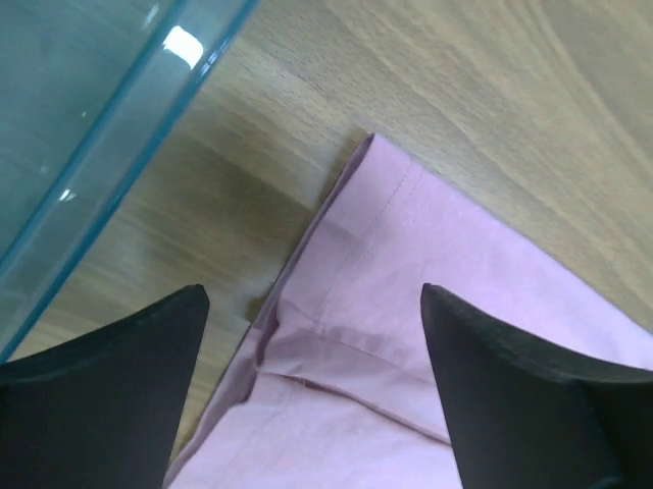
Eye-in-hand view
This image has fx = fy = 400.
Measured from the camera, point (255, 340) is 7.3in away.
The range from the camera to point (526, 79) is 7.0in.
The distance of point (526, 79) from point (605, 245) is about 4.1in.
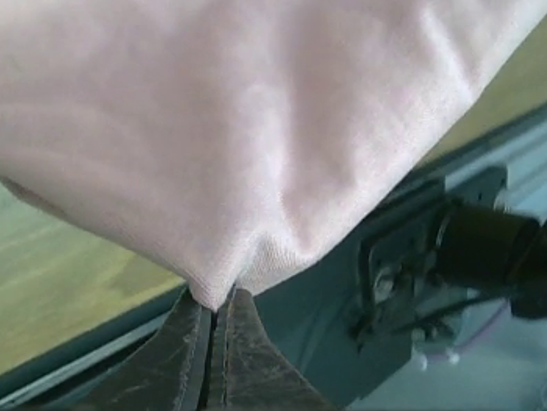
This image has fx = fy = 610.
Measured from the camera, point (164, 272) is 11.1in away.
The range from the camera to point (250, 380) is 3.4in.
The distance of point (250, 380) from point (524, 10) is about 5.8in.
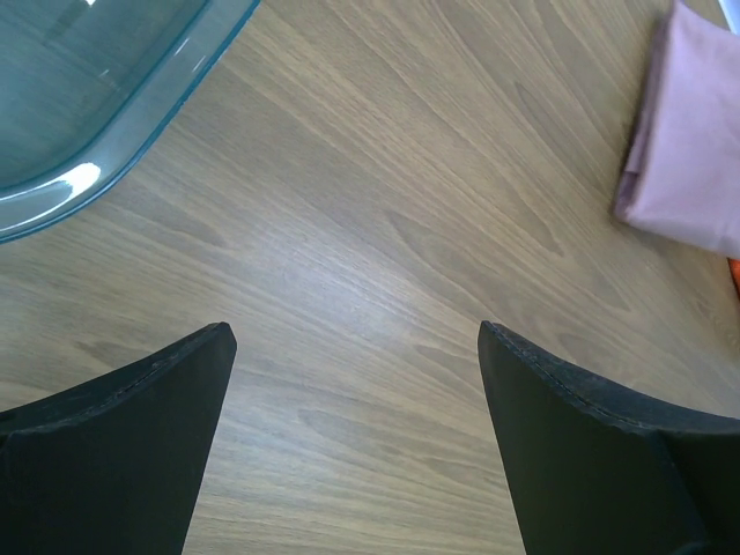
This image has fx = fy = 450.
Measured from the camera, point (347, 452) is 11.5in away.
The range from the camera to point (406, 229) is 11.8in.
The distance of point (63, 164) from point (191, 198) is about 2.2in.
